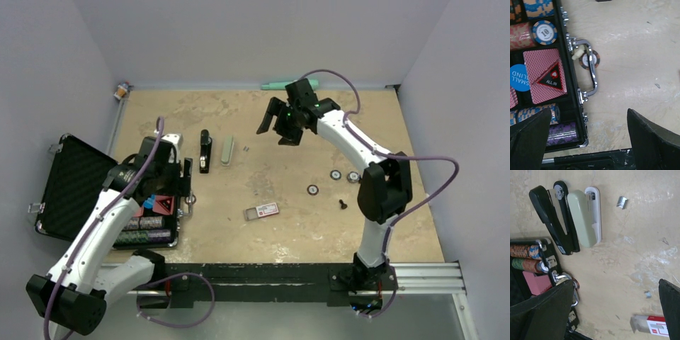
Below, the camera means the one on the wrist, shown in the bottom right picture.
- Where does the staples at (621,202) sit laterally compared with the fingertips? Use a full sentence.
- Centering the tool tip on the staples at (621,202) calls for a sideways translation of 1.1 centimeters right.
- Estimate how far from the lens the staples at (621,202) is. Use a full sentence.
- The camera sees the staples at (621,202) at a depth of 27.7 centimeters.
